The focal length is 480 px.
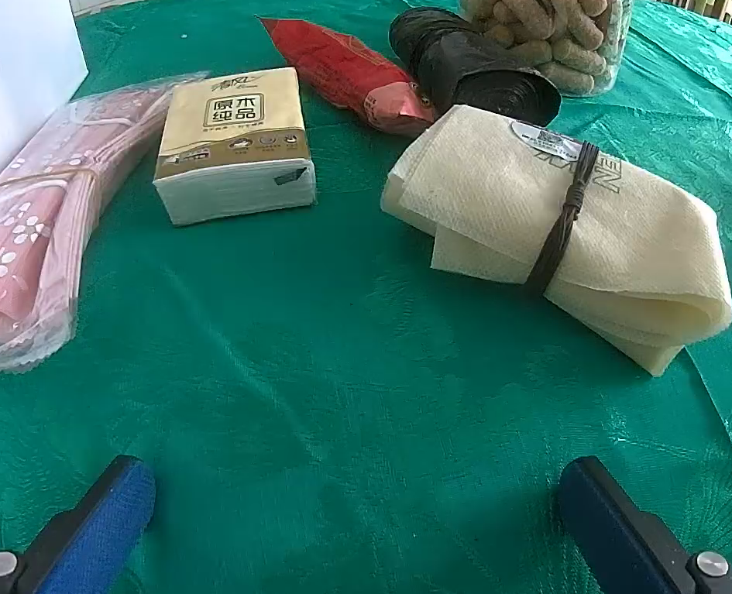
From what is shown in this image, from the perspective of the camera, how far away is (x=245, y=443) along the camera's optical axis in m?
0.114

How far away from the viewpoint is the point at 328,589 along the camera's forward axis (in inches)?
3.60

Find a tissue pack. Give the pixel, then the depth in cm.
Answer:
[235,145], 15.6 cm

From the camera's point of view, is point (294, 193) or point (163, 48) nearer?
point (294, 193)

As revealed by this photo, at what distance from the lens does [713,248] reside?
117 millimetres

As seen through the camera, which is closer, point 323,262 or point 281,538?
point 281,538

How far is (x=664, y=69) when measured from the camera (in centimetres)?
30.3

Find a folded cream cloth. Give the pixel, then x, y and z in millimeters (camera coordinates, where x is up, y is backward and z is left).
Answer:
[561,226], at (20, -126, -55)

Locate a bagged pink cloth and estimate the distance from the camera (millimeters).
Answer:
(26, 234), 119 millimeters

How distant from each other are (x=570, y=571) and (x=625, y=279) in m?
0.078

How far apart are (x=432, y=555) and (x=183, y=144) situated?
15.2 cm

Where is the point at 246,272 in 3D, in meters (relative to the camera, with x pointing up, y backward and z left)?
(0.008, -0.150, 0.038)

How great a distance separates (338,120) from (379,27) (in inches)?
5.53

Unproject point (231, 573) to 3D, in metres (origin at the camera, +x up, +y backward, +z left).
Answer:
(-0.062, -0.092, 0.030)

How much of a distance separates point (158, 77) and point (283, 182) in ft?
0.546

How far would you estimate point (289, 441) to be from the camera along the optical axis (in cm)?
11.4

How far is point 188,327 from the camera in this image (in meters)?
0.136

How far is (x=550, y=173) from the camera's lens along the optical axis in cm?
13.9

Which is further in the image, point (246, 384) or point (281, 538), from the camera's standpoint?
point (246, 384)

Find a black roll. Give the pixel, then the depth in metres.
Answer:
[468,63], 0.177 metres

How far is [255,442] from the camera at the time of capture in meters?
0.114

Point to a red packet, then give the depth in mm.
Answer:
(348, 75), 193 mm
